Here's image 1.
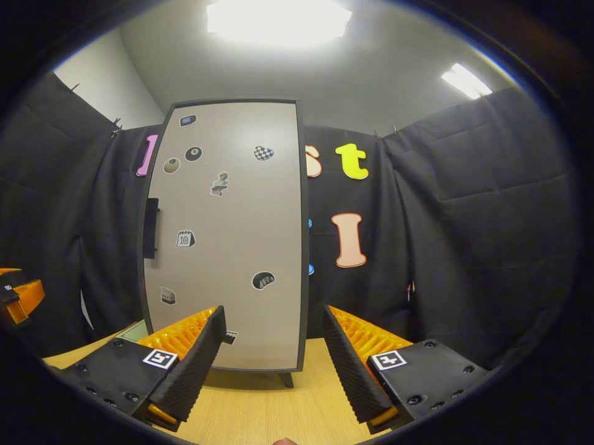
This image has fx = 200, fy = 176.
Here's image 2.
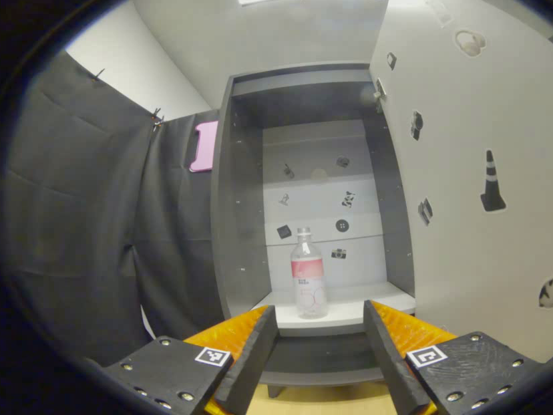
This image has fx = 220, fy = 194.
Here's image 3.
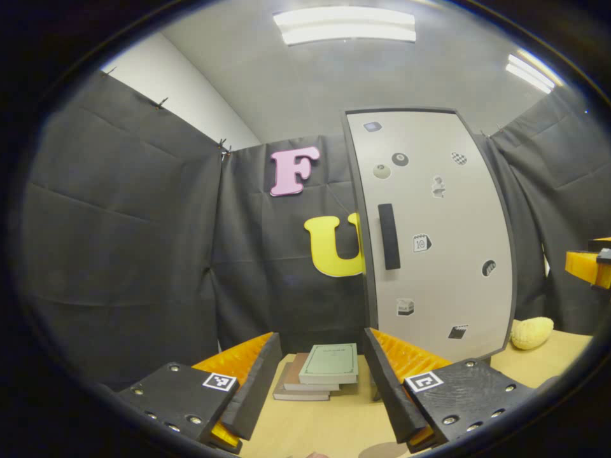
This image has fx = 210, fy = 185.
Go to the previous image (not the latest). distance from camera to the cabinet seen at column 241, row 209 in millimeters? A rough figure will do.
508 mm.
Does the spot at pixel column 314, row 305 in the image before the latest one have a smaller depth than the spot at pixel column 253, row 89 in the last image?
Yes.
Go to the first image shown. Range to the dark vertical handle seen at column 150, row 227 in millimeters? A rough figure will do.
327 mm.
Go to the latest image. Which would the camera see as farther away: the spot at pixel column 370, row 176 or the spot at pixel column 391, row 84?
The spot at pixel column 391, row 84.
